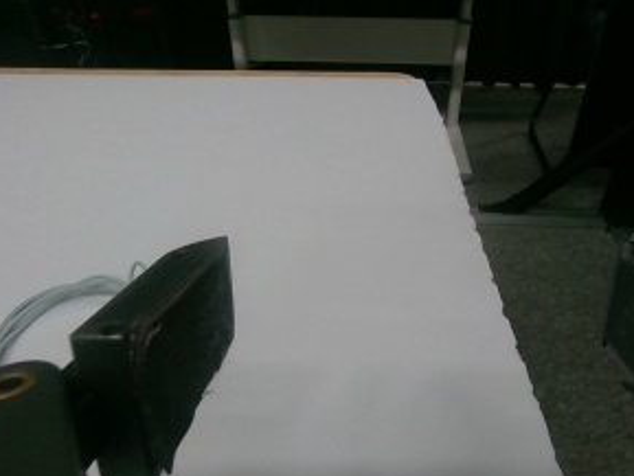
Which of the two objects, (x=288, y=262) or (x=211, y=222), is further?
(x=211, y=222)

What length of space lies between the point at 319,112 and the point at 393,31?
1488mm

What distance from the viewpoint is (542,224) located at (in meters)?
1.278

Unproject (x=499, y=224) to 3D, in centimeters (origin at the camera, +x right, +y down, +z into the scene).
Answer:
(50.9, -3.7, 128.9)

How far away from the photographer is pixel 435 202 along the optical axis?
24.3cm

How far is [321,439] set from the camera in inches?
5.54

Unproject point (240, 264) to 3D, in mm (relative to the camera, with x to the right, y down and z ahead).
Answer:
(-32, 11, 209)

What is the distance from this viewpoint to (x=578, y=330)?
0.968 m

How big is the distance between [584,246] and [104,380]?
4.423 feet

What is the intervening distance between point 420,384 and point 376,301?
1.63 inches

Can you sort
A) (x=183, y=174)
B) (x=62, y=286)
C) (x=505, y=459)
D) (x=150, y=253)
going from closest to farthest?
(x=505, y=459) < (x=62, y=286) < (x=150, y=253) < (x=183, y=174)

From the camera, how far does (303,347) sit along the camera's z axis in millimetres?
170

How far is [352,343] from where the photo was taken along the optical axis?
170mm

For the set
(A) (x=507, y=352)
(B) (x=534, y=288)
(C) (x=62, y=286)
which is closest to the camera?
(A) (x=507, y=352)

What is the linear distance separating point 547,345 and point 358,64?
4.049 feet

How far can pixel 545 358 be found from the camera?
91.6 centimetres

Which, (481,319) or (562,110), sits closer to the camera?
(481,319)

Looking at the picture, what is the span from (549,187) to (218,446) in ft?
4.215

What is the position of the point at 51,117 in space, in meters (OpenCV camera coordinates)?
(-0.178, -0.082, 0.343)

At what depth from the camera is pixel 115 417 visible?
2.64 inches

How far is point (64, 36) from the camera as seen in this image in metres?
1.721

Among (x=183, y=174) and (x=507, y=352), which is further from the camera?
(x=183, y=174)

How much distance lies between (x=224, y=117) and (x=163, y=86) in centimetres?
8.6
